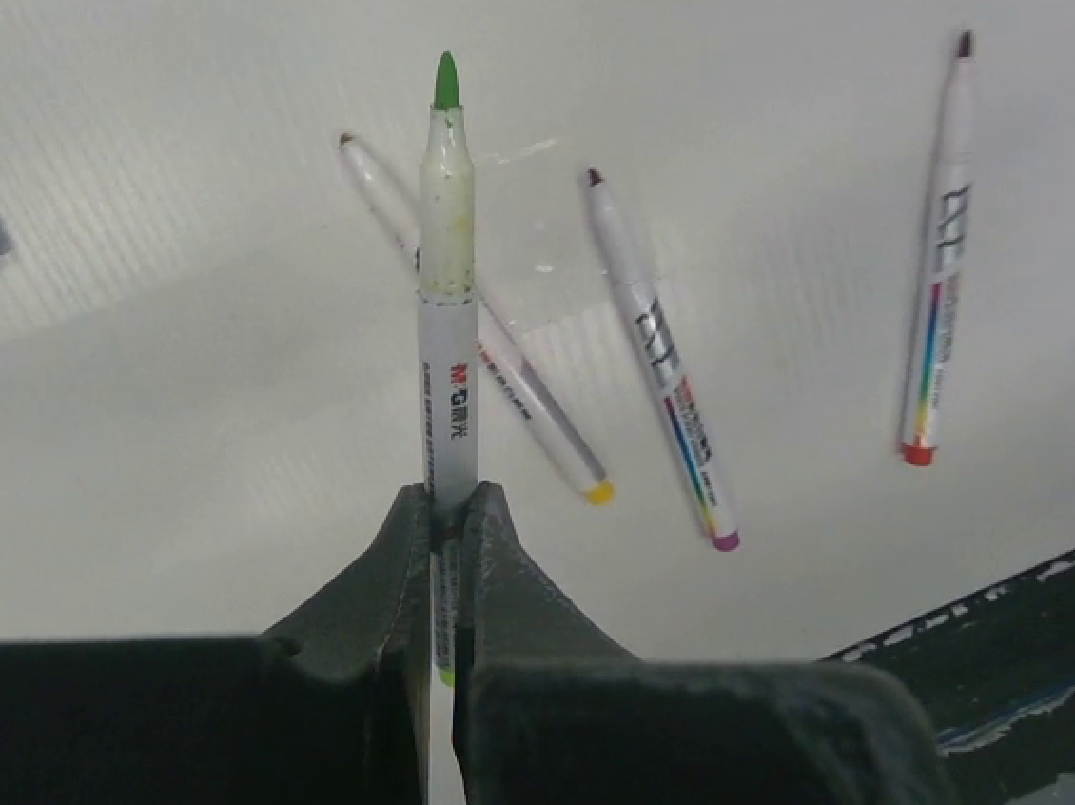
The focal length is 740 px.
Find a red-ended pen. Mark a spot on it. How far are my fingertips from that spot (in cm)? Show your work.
Where the fingertips would meet: pixel (455, 500), depth ≈ 14.8 cm
Red-ended pen: pixel (935, 274), depth ≈ 22.9 cm
Forward = object depth − fingertip depth = 22.9 − 14.8 = 8.1 cm
Right of the fingertips ≈ 14.5 cm
Down from the fingertips ≈ -5.6 cm
Total distance = √(forward² + right² + down²) = √(8.1² + 14.5² + (-5.6)²) = 17.5 cm
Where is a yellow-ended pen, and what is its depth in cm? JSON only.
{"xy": [507, 389], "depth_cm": 21.8}
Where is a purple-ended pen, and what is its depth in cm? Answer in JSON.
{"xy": [663, 370], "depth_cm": 21.9}
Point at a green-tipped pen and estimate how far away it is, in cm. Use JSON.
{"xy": [446, 294], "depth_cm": 11.5}
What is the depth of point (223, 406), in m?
0.205
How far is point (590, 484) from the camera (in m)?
0.234
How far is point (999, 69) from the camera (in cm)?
21.7
